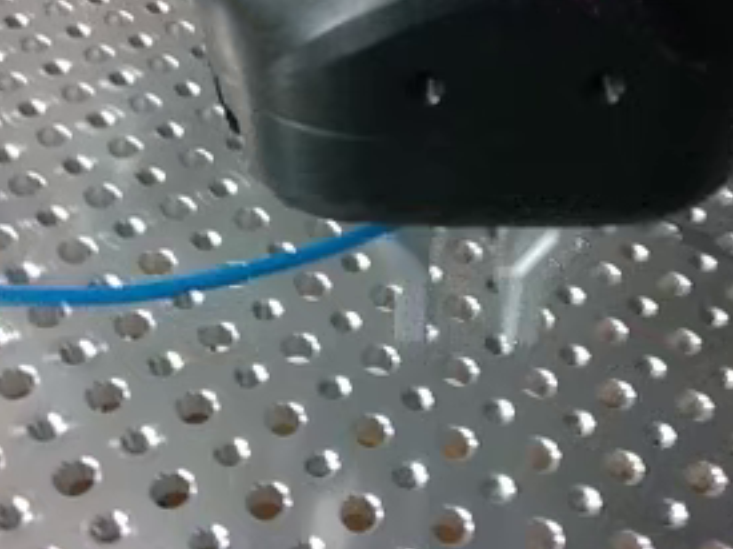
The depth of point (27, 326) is 196 mm.
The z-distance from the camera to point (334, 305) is 209 mm.
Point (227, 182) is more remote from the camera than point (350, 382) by 38 mm.
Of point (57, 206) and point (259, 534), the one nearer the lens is point (259, 534).
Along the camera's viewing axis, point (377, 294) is 215 mm out.
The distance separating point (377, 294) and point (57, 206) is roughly 88 mm.
